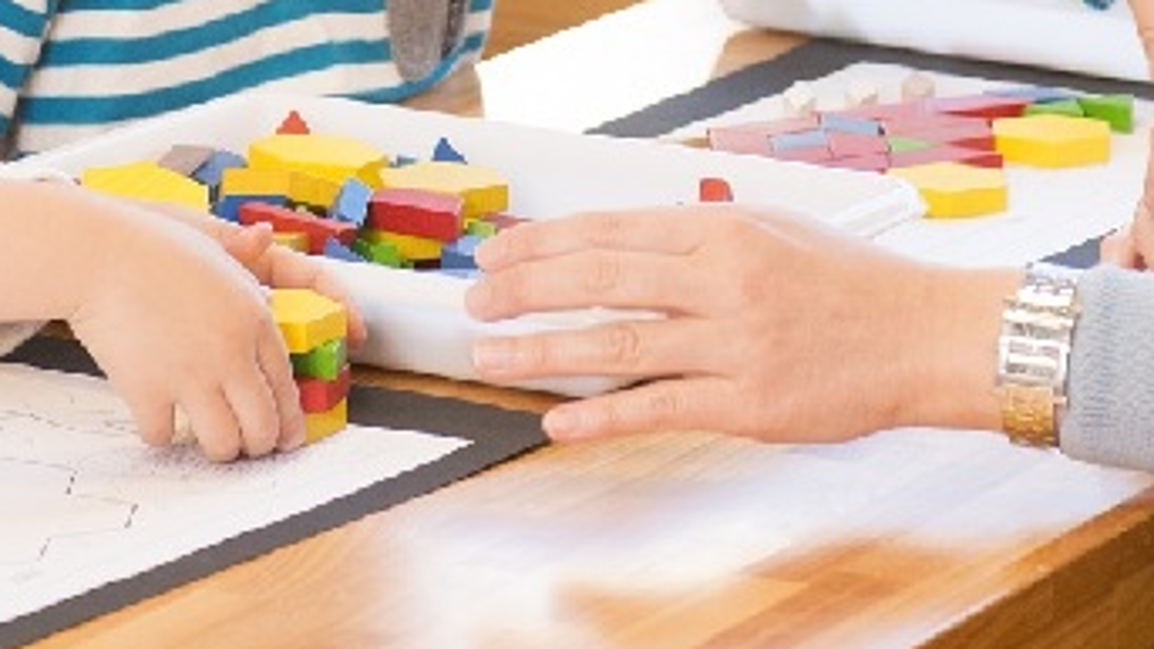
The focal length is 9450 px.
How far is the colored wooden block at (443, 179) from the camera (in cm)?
281.3
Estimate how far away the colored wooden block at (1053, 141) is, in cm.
297.9
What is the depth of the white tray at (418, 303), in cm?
287.5
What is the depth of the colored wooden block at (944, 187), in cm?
291.0
